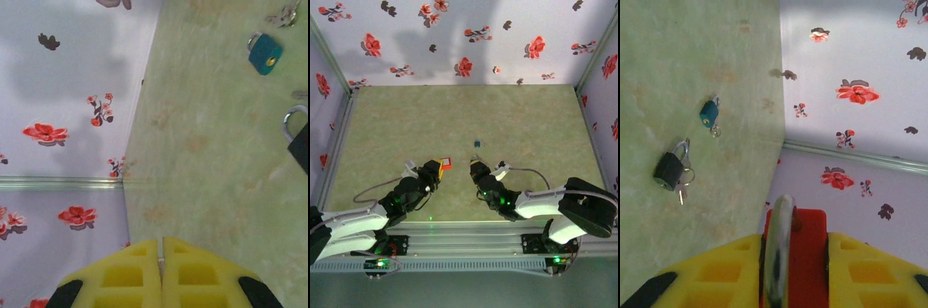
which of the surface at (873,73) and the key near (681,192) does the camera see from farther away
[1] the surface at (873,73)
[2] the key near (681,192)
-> 1
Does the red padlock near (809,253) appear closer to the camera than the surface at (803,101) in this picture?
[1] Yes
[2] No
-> 1
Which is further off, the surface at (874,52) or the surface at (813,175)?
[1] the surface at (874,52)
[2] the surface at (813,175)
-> 2
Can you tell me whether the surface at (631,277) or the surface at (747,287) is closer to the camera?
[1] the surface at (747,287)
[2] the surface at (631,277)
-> 1
